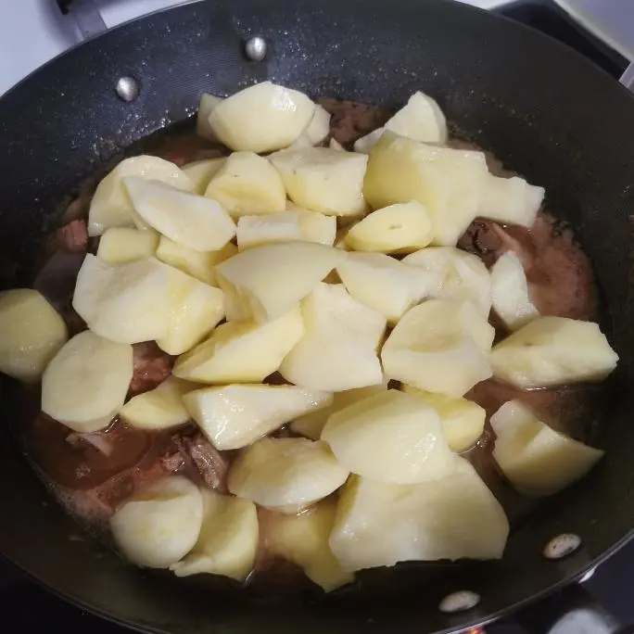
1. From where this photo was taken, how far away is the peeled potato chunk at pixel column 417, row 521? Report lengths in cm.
approximately 36.3 centimetres
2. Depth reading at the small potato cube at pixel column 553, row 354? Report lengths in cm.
approximately 39.3 centimetres
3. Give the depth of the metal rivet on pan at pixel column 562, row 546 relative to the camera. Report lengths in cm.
approximately 35.7 centimetres
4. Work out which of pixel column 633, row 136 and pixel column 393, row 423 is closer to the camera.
pixel column 393, row 423
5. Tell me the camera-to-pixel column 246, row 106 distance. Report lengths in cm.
approximately 44.6 centimetres
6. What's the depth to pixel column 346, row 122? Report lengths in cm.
approximately 48.1 centimetres
